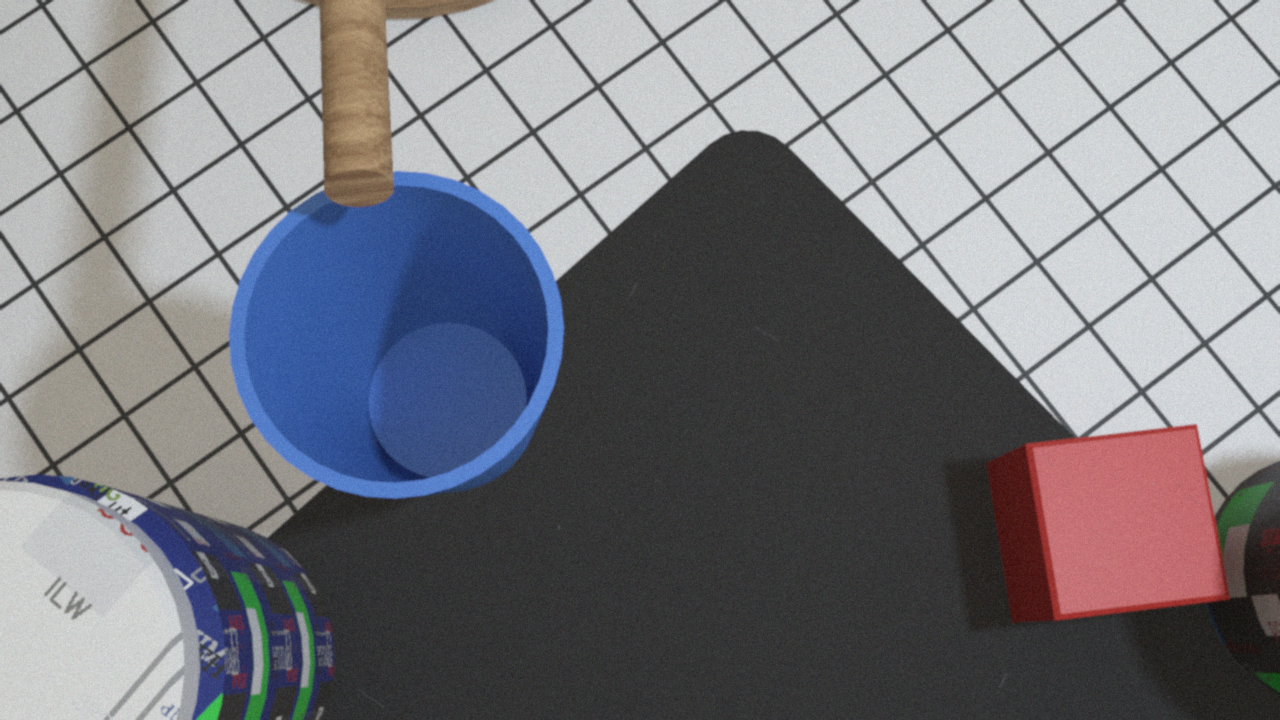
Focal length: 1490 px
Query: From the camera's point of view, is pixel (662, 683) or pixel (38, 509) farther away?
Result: pixel (662, 683)
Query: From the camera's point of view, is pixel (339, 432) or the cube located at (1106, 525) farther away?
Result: the cube located at (1106, 525)
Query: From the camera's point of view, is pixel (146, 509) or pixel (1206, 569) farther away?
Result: pixel (1206, 569)
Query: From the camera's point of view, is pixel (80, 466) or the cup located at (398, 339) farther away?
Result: pixel (80, 466)
